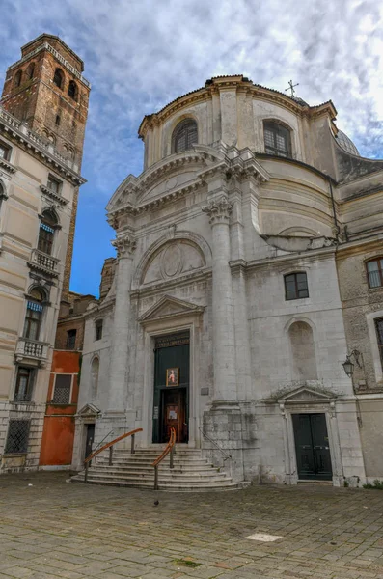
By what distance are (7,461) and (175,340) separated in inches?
413

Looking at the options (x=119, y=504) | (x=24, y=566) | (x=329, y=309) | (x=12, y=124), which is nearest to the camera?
(x=24, y=566)

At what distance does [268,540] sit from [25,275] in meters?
20.6

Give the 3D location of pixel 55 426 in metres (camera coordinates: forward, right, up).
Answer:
(23.75, -7.71, -7.74)

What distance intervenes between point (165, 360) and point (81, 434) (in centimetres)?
681

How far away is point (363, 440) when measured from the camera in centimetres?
1446

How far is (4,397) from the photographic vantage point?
2167cm

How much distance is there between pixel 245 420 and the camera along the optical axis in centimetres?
1633

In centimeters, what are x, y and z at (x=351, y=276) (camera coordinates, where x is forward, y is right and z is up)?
(1636, 626, 51)

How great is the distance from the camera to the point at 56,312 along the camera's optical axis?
2564 cm

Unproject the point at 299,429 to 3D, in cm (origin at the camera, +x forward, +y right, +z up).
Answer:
(1578, 407, -529)

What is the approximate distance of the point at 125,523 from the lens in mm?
8594

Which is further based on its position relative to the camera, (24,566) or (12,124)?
(12,124)

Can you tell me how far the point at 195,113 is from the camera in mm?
25984

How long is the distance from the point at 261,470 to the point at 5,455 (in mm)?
13125

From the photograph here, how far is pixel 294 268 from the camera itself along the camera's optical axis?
17656 millimetres

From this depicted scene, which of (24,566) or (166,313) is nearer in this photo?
(24,566)

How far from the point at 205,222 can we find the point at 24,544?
16.3m

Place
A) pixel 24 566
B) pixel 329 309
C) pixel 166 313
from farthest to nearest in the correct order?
pixel 166 313
pixel 329 309
pixel 24 566

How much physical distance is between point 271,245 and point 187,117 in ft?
41.1

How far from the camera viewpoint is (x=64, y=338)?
29.0 meters

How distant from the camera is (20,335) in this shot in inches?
906

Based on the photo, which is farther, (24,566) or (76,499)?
(76,499)
